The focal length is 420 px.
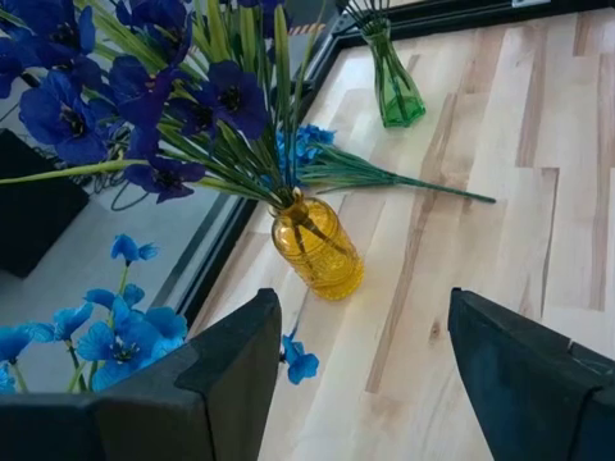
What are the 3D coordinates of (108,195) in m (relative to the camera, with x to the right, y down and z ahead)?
(-1.199, -0.212, 2.559)

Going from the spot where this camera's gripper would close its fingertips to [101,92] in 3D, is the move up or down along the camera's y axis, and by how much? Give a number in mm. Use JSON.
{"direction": "up", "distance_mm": 72}

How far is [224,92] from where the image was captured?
0.193m

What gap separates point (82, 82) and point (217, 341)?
0.411 feet

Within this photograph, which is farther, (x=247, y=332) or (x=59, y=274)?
(x=59, y=274)

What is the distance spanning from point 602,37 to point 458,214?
0.305 metres

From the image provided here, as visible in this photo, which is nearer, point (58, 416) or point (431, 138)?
point (58, 416)

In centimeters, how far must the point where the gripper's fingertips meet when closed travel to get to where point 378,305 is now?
30.7

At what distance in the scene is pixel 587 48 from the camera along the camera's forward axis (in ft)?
1.598

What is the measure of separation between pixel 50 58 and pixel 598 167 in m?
0.447

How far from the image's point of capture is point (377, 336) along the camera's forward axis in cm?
38.8

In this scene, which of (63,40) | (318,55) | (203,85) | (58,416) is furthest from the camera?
(318,55)

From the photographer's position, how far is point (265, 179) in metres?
0.308

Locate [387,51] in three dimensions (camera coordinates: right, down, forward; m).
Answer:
(0.095, -0.212, 0.488)

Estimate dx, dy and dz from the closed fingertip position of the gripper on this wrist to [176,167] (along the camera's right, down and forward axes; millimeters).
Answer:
(-75, -49, 83)

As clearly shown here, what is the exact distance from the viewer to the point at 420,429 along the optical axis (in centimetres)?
32.5

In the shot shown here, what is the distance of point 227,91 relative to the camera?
0.193 m

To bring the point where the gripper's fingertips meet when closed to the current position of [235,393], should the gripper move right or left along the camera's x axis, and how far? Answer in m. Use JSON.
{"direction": "left", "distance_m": 0.028}

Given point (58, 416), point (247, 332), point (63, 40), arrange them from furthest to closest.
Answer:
point (63, 40) > point (247, 332) > point (58, 416)

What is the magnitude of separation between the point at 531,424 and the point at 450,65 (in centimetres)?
59.6

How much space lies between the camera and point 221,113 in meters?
0.188

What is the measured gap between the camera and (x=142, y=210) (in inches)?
90.34

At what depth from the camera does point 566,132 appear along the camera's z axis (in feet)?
1.409

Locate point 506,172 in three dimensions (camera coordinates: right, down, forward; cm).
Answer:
(21.3, -6.3, 43.3)

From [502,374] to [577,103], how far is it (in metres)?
0.484

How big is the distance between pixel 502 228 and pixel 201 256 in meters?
0.352

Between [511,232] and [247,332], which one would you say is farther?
[511,232]
